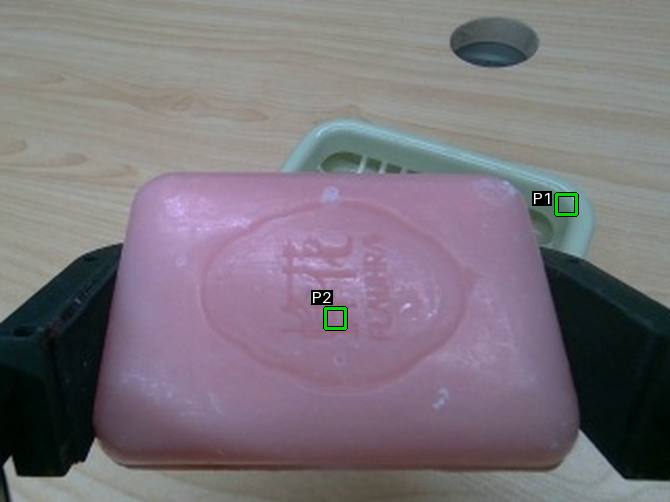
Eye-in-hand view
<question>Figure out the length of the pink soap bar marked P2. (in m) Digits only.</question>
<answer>0.075</answer>
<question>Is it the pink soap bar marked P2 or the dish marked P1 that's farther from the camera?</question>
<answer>dish</answer>
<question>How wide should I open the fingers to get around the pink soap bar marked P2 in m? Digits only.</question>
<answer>0.049</answer>
